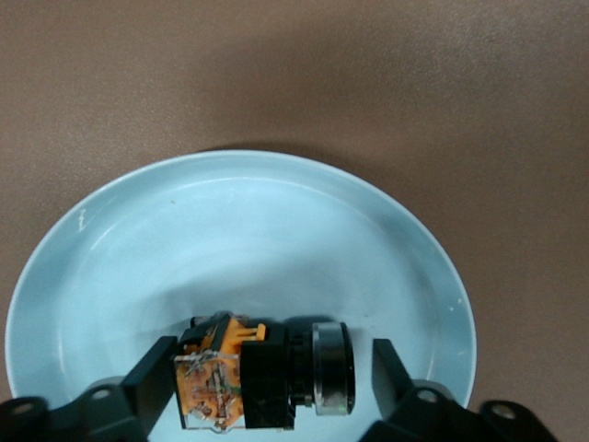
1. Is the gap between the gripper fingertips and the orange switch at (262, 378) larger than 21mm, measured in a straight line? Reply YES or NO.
YES
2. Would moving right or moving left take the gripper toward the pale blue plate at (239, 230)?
Left
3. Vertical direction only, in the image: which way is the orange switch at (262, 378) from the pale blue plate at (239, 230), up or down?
Down
